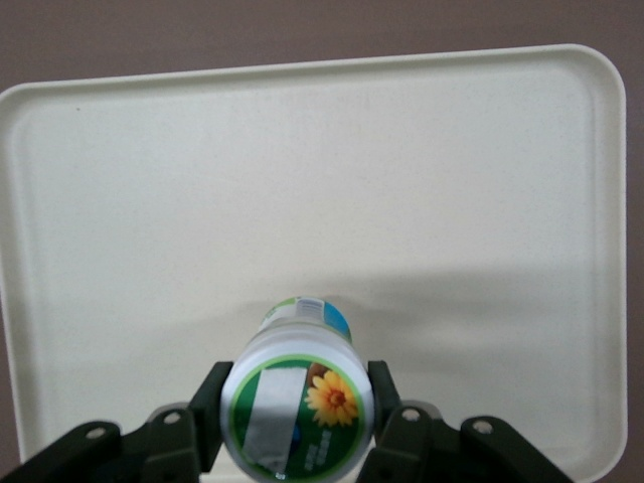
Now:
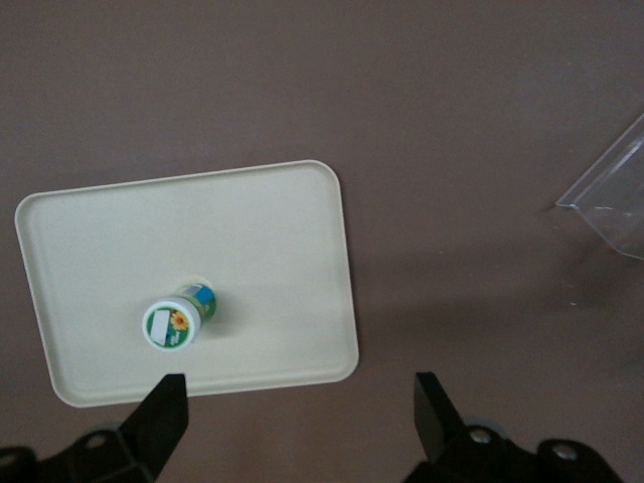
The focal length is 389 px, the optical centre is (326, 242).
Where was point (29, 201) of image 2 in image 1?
[13, 101]
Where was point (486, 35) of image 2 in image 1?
out of view
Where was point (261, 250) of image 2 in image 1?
[449, 219]
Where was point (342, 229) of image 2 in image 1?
[613, 188]
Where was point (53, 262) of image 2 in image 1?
[48, 222]
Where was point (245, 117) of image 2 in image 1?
out of view
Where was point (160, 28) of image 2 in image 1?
out of view
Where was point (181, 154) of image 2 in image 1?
[313, 27]
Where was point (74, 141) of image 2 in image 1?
out of view
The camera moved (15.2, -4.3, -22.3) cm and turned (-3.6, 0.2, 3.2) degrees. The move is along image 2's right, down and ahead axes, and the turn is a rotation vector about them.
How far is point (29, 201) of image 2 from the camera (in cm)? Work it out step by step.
Match in image 1: (13, 101)
Lens distortion: small
Corrected for the turn = (13, 101) rotated by (3.6, -0.2, -3.2) degrees = (-5, 91)
Disparity in y = 91 − 201 = -110 px
Pixels from centre = 91 − 242 = -151 px
Depth = (focal length × move down − pixels from centre × move ahead) ÷ disparity = (389 × (-4.3) − (-151) × (-22.3)) ÷ (-110) = (-1672.7 − 3367.3) ÷ (-110) = -5040 ÷ (-110) = 45.8 cm
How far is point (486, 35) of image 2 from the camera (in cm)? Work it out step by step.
Match in image 1: out of view, so can't triangulate
Depth ≈ 42.7 cm
